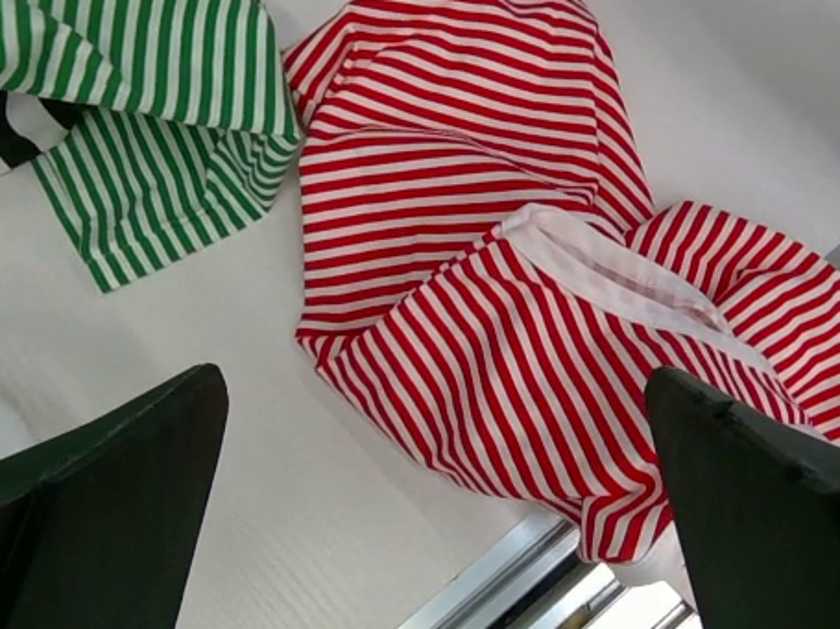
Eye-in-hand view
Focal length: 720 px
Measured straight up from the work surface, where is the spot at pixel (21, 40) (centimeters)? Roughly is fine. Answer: Approximately 12 centimetres
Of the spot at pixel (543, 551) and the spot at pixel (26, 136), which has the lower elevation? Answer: The spot at pixel (543, 551)
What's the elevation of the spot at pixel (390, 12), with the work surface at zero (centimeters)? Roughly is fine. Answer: Approximately 4 centimetres
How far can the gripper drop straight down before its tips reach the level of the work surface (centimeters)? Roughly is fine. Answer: Approximately 23 centimetres
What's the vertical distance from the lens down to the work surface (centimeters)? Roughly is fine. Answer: Approximately 38 centimetres
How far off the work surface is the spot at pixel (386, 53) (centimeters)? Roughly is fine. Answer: Approximately 4 centimetres
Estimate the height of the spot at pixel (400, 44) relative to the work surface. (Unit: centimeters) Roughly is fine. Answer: Approximately 4 centimetres
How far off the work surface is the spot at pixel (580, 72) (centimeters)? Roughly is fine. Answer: Approximately 3 centimetres
